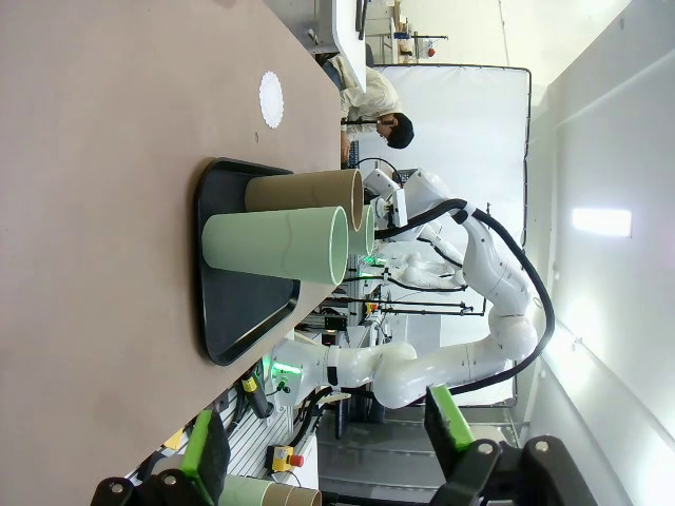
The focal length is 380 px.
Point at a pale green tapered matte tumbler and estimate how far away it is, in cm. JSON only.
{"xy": [293, 242], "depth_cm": 37.1}
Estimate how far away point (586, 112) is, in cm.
271.4
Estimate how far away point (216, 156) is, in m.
0.44
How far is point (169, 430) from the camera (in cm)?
36.5
